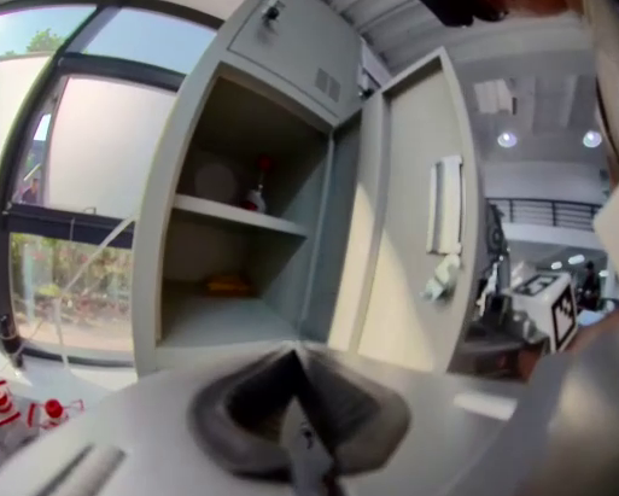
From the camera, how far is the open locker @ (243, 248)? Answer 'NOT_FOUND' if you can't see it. 0.602 metres
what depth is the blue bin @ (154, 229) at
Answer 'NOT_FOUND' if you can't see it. NOT_FOUND
